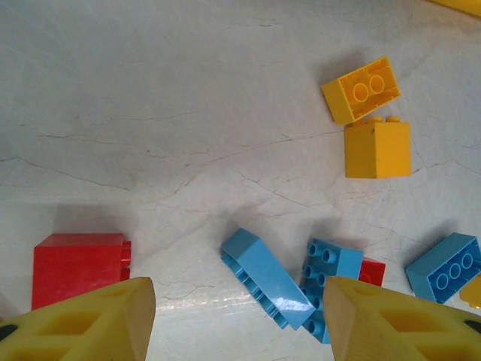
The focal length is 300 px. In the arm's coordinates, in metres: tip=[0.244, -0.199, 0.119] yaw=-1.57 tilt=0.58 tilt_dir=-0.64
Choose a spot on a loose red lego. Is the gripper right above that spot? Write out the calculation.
Loose red lego: at (79, 259)
Going straight down, the gripper lands at: (178, 238)
Offset right in the image: about -0.054 m
Offset up in the image: about -0.002 m
Image right, in the arm's axes = (cos(yaw), sin(yaw)) = (cos(-1.57), sin(-1.57)) = (0.001, -1.000)
Image up, in the arm's axes = (-sin(yaw), cos(yaw)) = (1.000, 0.001)
Move = offset right * image right + offset up * image up = -0.054 * (0.001, -1.000) + (-0.002) * (1.000, 0.001) = (-0.002, 0.054) m
Target = tip + move = (0.244, -0.199) + (-0.002, 0.054) = (0.242, -0.145) m
Distance to move = sqrt((-0.002)^2 + 0.054^2) = 0.054 m
Lined up (within 0.02 m)? 0.054 >= 0.02, so no
